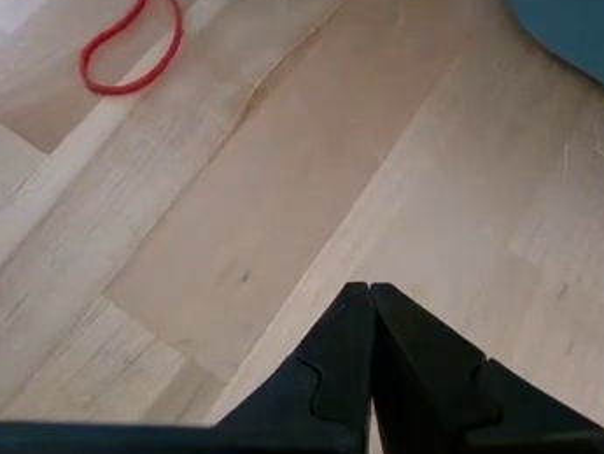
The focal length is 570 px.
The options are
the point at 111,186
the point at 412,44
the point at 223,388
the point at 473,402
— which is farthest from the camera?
the point at 412,44

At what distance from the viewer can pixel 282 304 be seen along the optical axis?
6.70 inches

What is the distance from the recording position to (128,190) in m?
0.183

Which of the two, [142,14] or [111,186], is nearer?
[111,186]

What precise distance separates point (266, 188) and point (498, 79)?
0.091 metres

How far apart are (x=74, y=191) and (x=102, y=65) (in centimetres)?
5.0

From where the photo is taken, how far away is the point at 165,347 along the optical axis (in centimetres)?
16.5

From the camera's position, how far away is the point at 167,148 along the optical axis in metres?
0.189

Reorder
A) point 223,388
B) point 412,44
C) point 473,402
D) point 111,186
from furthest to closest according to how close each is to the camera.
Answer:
point 412,44 > point 111,186 > point 223,388 > point 473,402

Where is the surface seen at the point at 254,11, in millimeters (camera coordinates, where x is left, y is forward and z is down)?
(18, 210, -81)

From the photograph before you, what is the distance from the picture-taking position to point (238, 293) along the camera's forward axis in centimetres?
17.1

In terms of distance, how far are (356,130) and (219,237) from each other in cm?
5.9

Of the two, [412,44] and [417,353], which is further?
[412,44]

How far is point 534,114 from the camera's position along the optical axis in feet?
0.638

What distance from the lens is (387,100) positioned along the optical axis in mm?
196

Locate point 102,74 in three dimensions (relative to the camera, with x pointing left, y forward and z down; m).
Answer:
(0.071, 0.199, -0.054)

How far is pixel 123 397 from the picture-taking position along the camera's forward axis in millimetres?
160

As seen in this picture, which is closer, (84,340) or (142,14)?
(84,340)

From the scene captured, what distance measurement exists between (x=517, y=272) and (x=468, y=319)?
0.022 metres

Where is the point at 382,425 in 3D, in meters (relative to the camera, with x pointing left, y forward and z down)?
(-0.013, 0.093, 0.032)

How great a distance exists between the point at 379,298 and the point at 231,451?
66mm

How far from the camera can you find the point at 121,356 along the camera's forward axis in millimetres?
164
